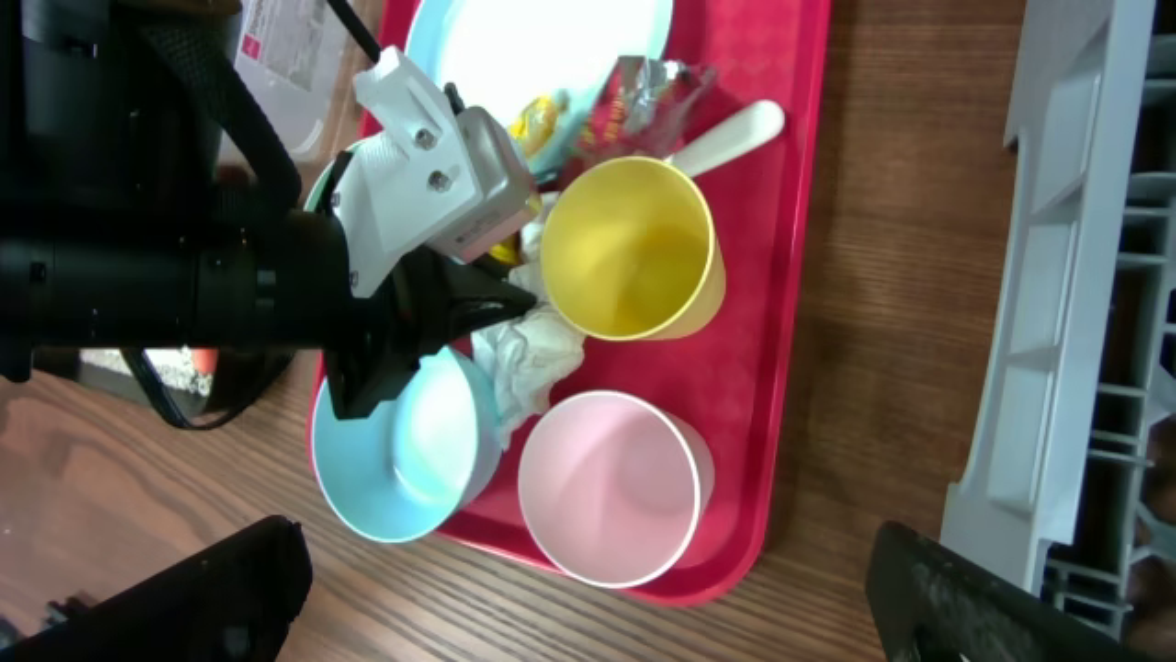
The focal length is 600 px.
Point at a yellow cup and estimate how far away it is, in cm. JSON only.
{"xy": [634, 274], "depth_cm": 31.5}
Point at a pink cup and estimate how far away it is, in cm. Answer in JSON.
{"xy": [614, 466], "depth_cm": 30.7}
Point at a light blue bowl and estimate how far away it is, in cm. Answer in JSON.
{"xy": [407, 462], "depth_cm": 38.0}
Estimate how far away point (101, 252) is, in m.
0.175
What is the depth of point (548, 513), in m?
0.257
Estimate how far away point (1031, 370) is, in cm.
19.5
